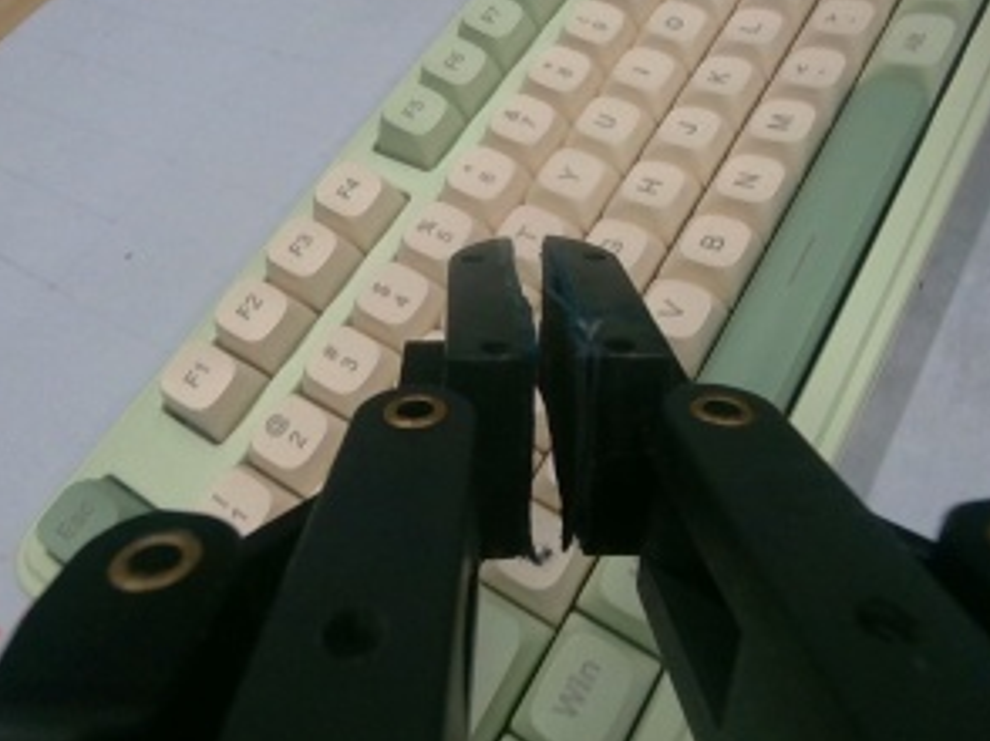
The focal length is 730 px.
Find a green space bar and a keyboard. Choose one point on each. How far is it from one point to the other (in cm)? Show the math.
Green space bar: pixel (772, 335), depth ≈ 14.5 cm
Keyboard: pixel (708, 106), depth ≈ 17.9 cm
Difference across the image ≈ 5.7 cm
Depth difference = 17.9 - 14.5 = 3.4 cm
Distance = sqrt(difference across the image^2 + depth difference^2) = sqrt(5.7^2 + 3.4^2) = 6.6 cm
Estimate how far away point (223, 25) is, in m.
0.302
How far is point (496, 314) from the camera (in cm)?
9.1
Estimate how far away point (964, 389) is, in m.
0.159
